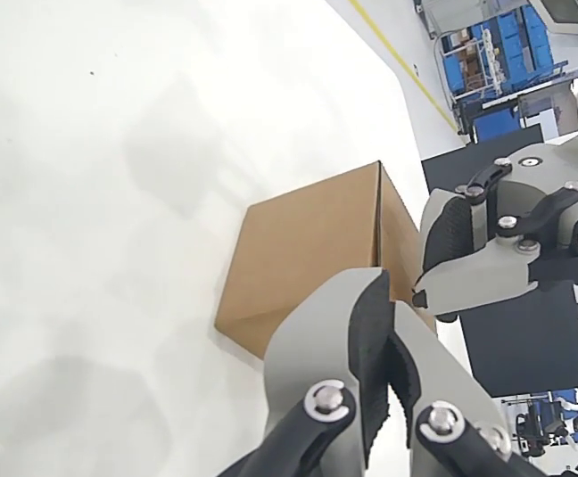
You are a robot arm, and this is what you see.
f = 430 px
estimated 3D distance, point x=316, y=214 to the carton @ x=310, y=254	24 millimetres
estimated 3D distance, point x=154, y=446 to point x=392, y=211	141 millimetres
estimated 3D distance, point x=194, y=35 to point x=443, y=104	6384 millimetres
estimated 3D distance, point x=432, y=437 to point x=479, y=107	8093 millimetres
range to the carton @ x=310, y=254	195 millimetres
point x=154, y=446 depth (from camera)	157 millimetres
